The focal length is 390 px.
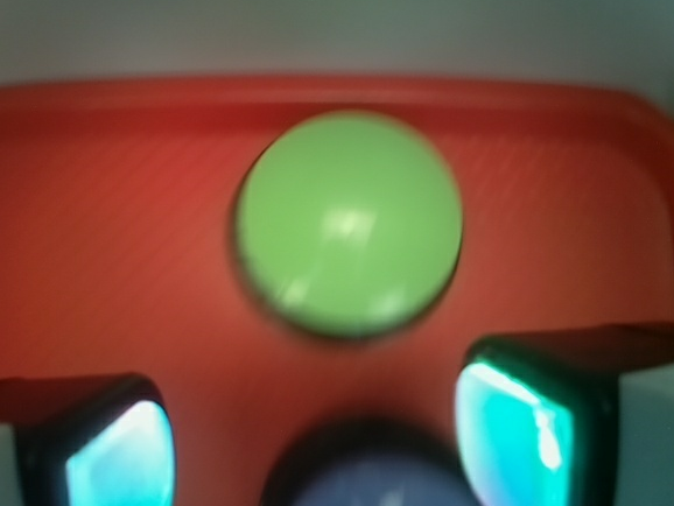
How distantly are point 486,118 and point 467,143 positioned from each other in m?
0.01

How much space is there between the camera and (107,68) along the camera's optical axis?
134mm

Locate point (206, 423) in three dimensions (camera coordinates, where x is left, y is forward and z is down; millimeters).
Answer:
(47, 134, 62)

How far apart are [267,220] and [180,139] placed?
0.194 ft

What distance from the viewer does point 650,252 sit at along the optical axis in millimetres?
151

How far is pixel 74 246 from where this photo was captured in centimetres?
13.8

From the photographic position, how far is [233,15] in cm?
12.0

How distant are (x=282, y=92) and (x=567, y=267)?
0.13 metres

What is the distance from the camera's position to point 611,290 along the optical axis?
149mm

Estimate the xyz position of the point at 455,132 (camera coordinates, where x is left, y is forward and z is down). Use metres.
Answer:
(-0.045, 0.149, -0.046)

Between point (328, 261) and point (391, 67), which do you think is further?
point (391, 67)

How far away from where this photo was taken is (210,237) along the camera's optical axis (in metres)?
0.14

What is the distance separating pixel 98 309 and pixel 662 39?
231mm

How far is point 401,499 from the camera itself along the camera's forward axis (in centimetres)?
10.8

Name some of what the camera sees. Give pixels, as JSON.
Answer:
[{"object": "green button", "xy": [348, 220]}]

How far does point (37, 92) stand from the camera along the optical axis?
0.448 ft
